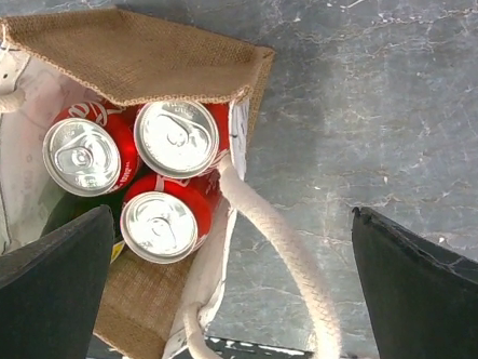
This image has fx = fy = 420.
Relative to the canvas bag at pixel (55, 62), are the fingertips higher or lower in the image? lower
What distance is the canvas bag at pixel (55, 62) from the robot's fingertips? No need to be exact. ~13 centimetres
